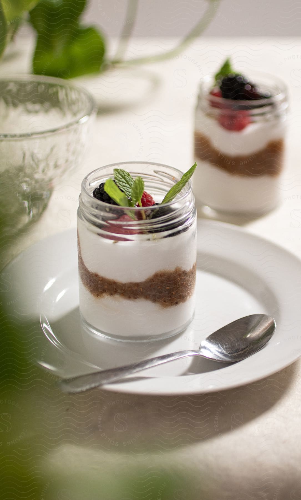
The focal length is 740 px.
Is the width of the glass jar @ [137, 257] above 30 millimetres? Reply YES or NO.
YES
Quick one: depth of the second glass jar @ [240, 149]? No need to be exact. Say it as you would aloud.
five hundred thirty-nine millimetres
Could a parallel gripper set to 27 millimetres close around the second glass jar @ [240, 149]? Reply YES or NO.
NO
